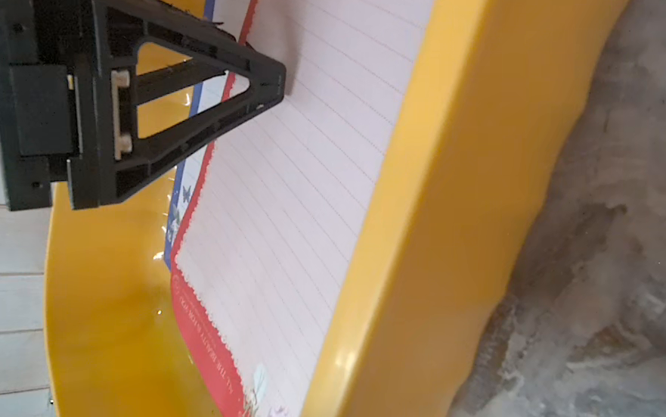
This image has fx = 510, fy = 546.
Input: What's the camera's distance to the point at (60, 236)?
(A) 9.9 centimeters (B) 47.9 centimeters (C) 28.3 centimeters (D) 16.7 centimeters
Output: (C)
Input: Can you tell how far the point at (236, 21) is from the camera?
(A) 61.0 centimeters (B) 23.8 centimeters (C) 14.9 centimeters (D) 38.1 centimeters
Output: (B)
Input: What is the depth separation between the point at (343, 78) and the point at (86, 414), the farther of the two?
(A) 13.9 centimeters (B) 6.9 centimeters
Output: (B)
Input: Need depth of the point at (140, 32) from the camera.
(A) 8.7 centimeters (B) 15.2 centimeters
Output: (B)
